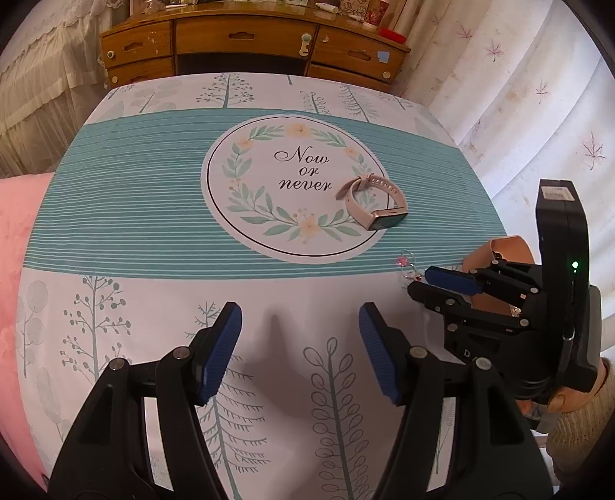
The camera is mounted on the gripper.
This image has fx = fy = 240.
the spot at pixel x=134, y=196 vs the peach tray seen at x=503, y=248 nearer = the spot at pixel x=134, y=196
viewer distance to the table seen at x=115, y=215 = 17 cm
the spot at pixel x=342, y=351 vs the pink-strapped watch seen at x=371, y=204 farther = the pink-strapped watch seen at x=371, y=204
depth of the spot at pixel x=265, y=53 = 63 cm
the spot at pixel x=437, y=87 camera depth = 51 cm
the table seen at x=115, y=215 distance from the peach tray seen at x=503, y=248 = 46 cm
